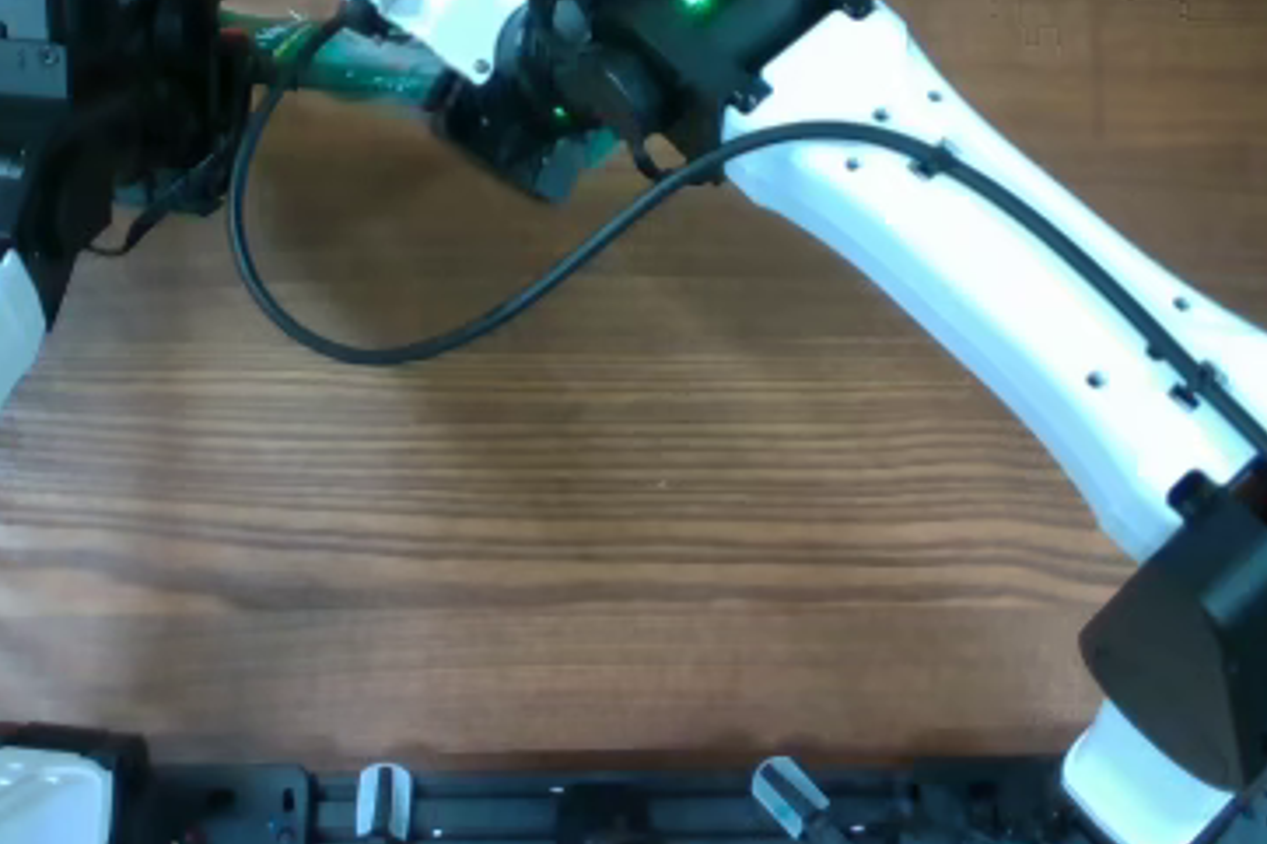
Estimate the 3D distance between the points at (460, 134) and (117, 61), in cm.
14.2
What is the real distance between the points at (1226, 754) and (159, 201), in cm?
47.2
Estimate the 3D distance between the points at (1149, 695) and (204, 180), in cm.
42.7
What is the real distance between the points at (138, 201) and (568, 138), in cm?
19.5
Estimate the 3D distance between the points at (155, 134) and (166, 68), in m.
0.033
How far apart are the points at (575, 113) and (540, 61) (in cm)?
2.5
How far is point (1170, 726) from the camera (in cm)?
47.7
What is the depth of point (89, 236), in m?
0.565
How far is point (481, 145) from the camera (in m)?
0.666
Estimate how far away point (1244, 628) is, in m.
0.414
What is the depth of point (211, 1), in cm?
67.4
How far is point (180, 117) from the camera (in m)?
0.669
